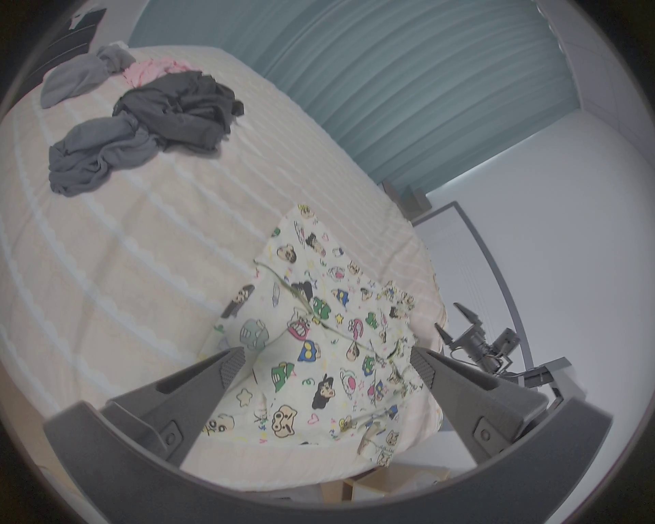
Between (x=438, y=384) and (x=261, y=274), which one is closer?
(x=438, y=384)

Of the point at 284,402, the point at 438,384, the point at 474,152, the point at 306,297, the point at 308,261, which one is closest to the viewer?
the point at 438,384

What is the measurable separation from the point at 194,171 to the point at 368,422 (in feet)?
1.973

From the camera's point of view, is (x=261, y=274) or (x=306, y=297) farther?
(x=306, y=297)

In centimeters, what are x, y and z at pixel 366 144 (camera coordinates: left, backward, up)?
(-32.8, -126.9, 96.3)

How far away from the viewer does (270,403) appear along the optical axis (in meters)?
0.197

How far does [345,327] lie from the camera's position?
366 mm

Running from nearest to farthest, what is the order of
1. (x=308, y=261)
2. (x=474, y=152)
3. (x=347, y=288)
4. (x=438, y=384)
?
1. (x=438, y=384)
2. (x=308, y=261)
3. (x=347, y=288)
4. (x=474, y=152)

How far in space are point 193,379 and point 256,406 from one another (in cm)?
20.5

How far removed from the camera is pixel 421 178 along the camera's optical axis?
4.772 feet

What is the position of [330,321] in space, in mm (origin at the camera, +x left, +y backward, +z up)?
(-6, -336, -116)

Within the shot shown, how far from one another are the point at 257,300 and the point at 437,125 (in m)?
1.701

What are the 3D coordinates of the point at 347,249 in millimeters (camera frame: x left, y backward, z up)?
(-59, -512, 36)

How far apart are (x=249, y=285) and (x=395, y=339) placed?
0.420m

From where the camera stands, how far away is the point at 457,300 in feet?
2.809

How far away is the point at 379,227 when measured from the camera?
2.658 ft

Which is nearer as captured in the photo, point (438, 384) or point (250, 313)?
point (438, 384)

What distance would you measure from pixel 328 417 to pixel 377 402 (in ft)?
0.485

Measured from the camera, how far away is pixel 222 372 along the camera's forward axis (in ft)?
0.224

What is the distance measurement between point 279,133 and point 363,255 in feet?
1.754

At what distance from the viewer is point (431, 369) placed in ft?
0.230

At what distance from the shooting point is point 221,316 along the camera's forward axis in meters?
0.212

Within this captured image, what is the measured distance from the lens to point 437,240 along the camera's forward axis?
1.166m
